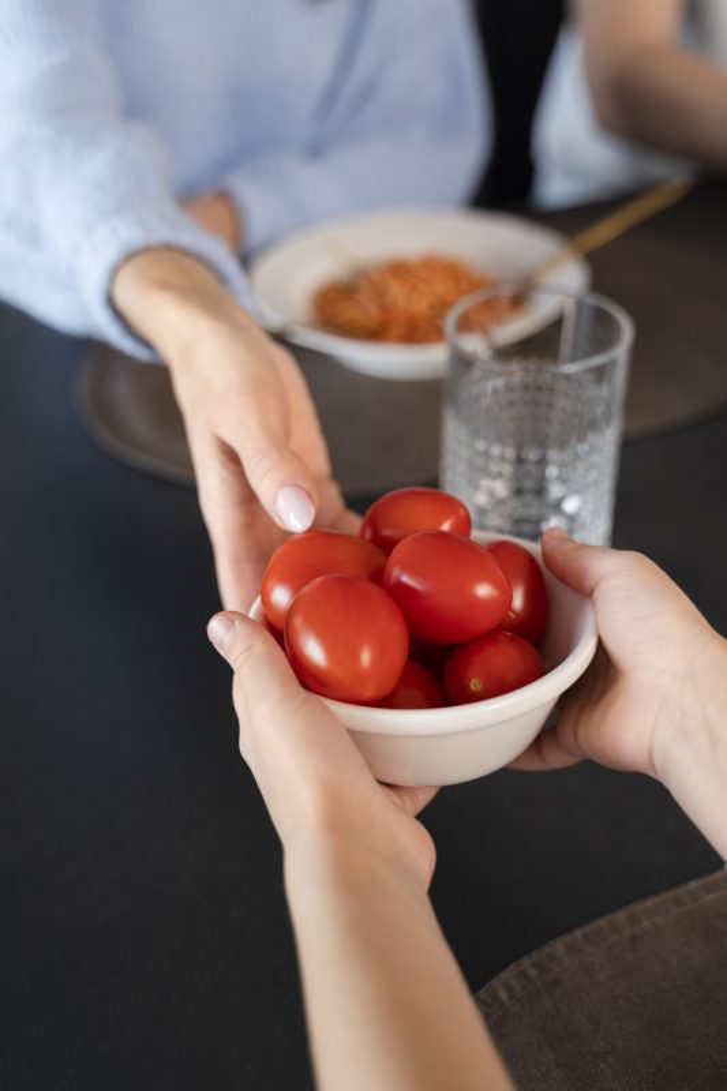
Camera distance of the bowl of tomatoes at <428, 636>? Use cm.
about 65.7 cm
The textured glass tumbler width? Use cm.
about 9.0 cm
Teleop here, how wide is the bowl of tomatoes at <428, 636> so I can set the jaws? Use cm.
about 12.7 cm
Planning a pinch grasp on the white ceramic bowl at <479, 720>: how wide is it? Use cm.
about 11.7 cm
